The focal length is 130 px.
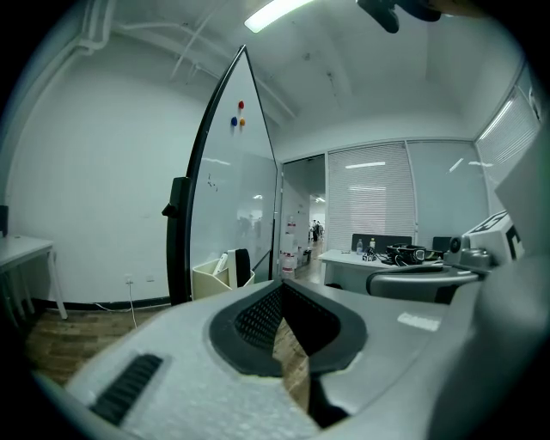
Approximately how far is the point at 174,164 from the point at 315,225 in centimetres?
344.0

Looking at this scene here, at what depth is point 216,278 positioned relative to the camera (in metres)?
0.202

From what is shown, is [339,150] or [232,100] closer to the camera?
[232,100]

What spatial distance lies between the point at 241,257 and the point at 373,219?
6.120 feet

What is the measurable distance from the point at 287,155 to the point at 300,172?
57.6 cm

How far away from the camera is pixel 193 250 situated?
222mm

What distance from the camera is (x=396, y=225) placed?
134.4 centimetres

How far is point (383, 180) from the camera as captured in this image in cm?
147.7

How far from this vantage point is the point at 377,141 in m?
1.479

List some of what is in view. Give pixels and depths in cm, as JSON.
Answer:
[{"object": "box", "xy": [213, 281], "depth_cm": 20.1}]

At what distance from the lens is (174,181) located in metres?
0.183

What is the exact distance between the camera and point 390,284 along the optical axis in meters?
0.090

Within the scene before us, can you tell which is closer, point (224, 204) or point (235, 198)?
point (224, 204)

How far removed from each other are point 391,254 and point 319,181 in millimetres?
2187

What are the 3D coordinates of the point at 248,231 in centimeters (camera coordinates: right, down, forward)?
(-13.6, 6.4, 58.3)

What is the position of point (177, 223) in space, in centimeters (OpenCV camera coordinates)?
(-16.4, 1.0, 17.9)

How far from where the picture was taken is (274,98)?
1.969 meters
